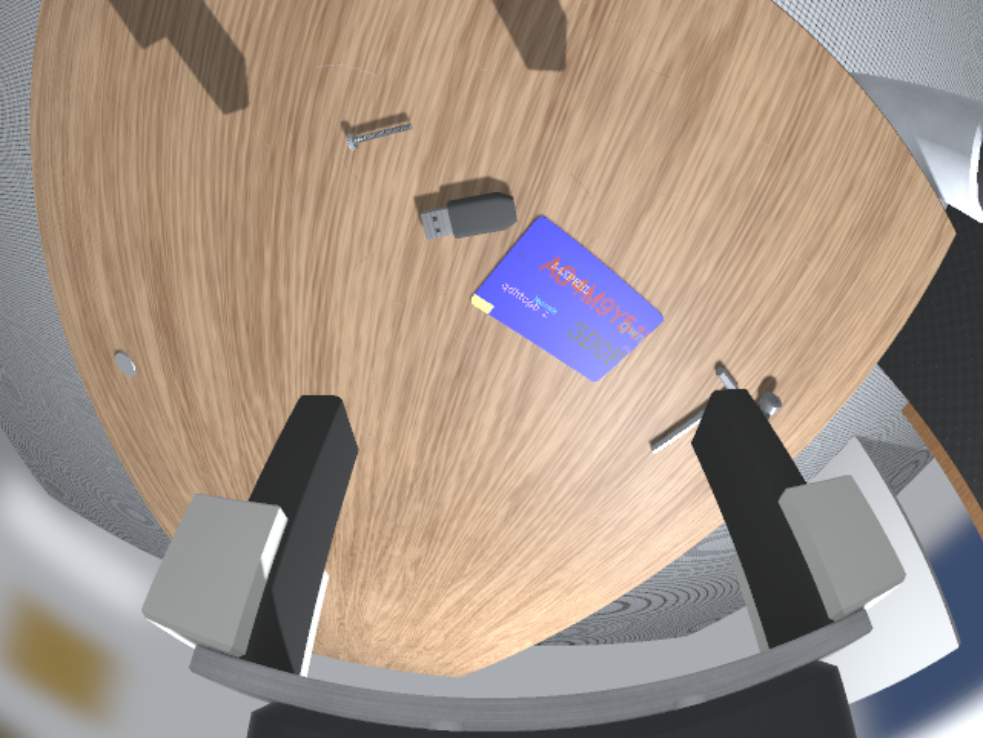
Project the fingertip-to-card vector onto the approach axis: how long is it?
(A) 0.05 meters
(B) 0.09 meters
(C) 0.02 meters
(B) 0.09 meters
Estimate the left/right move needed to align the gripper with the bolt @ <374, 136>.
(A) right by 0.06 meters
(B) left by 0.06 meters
(B) left by 0.06 meters
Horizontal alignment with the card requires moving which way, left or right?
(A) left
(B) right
(B) right
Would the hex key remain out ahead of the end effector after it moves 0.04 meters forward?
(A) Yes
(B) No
(A) Yes
